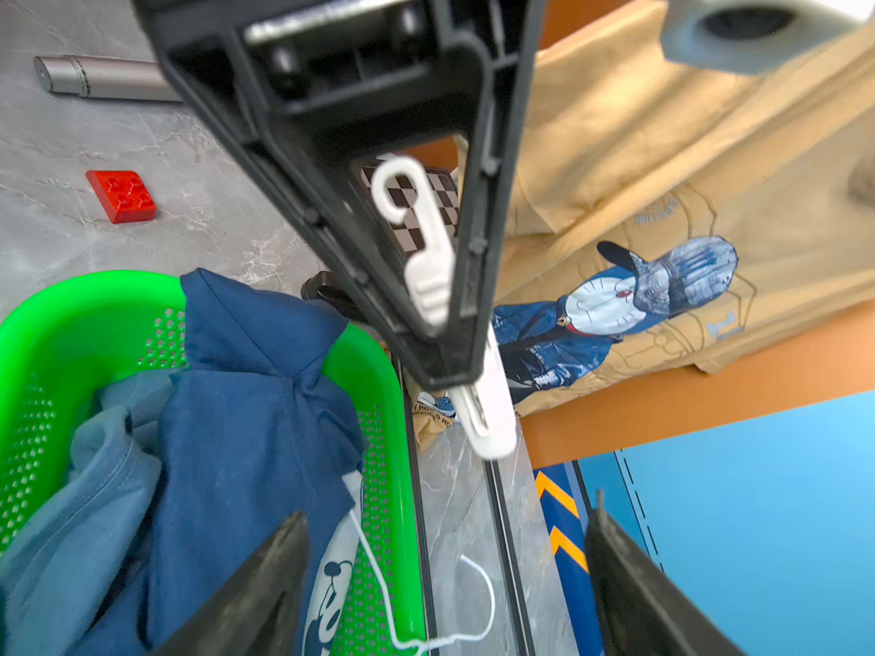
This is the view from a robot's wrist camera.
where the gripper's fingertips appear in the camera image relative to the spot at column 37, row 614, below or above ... above
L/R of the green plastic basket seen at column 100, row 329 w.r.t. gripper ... left
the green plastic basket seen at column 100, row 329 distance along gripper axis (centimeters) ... 14.6
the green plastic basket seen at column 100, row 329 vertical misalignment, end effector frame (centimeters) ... down: 2.4
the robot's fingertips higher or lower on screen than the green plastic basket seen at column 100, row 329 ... lower
